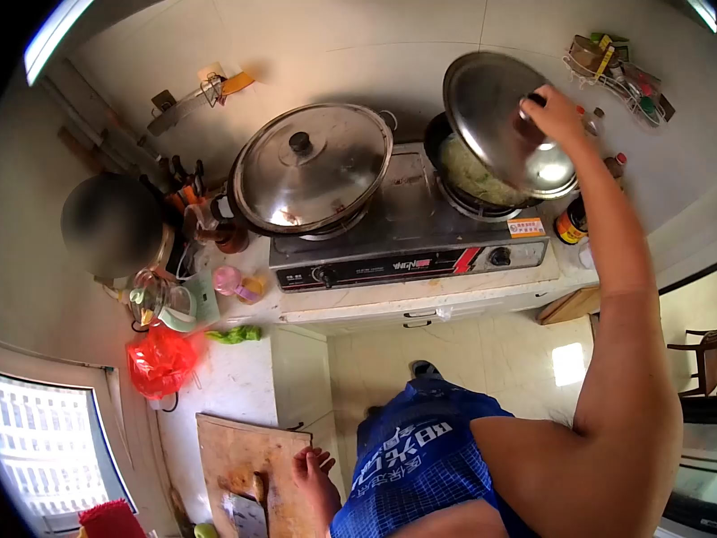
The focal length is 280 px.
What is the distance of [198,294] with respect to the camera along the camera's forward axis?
0.791m

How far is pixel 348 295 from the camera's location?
2.396ft

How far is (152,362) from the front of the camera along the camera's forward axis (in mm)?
618

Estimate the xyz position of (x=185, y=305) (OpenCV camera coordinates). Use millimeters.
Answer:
(-528, 104, 720)

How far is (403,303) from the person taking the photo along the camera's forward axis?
706mm

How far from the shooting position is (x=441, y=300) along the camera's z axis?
2.268 feet

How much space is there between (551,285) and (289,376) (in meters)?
0.914

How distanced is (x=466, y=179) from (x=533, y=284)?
356mm

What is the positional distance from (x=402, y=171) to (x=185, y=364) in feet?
2.855

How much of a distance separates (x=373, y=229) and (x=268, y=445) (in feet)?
2.096

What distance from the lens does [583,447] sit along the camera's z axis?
0.465 ft

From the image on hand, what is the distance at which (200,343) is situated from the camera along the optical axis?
750mm

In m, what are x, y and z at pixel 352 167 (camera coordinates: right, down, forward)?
(-0.014, -0.203, 0.533)

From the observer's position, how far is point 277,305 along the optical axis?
2.503 ft

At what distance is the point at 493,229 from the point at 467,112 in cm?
31.0

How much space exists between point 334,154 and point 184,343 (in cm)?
70.0

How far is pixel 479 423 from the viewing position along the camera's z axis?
272 mm

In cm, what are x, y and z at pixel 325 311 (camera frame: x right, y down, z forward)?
(-8.8, 11.3, 73.6)
